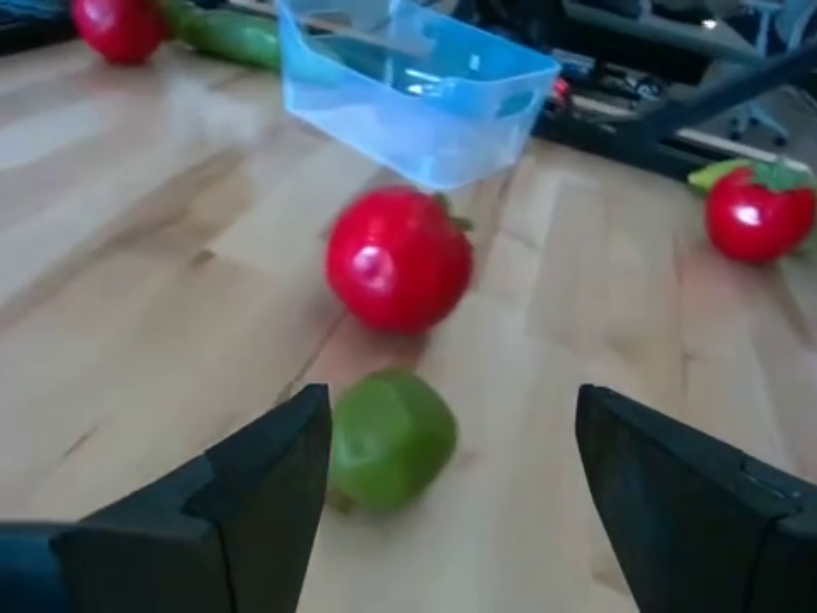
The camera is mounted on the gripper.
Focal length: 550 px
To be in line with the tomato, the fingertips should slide 0.5 inches to the left.
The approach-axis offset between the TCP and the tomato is 5.2 inches.
